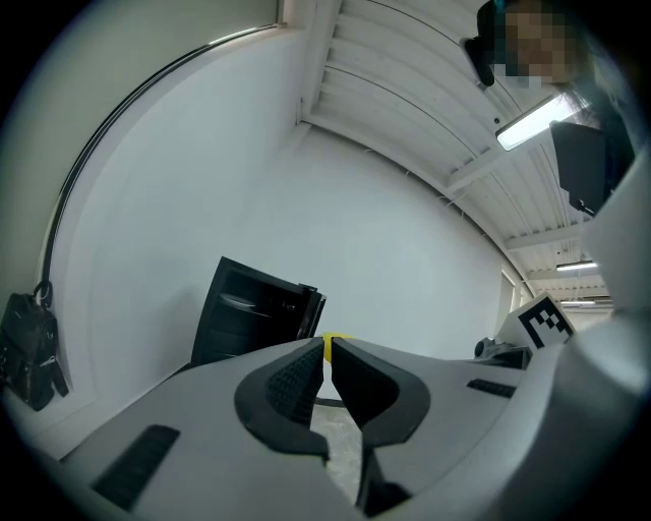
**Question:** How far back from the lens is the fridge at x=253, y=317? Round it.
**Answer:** I'd say 0.8 metres.

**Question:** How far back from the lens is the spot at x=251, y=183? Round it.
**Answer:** I'd say 1.1 metres.

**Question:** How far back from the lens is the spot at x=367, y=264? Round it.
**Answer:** I'd say 1.4 metres.

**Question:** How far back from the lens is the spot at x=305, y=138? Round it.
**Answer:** I'd say 1.5 metres.

